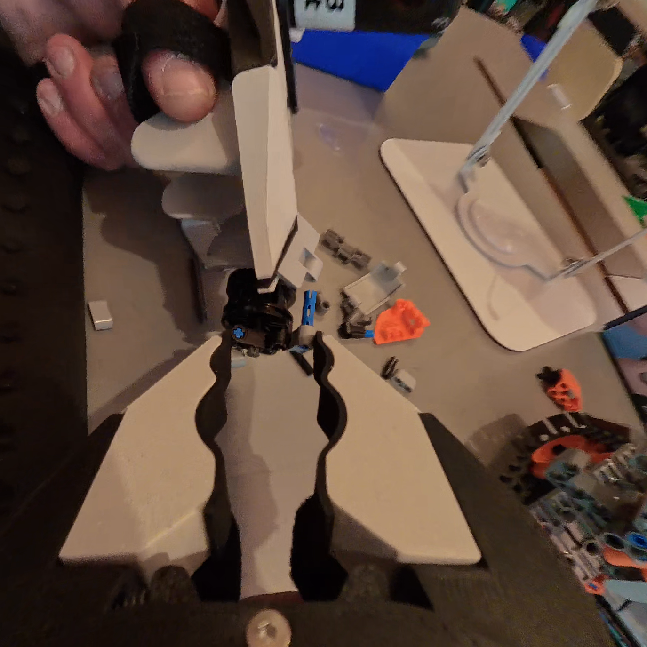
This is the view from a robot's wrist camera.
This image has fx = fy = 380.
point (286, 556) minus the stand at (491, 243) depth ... -0.209 m
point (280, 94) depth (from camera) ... 0.135 m
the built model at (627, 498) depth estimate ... 0.146 m
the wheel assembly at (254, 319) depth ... 0.143 m
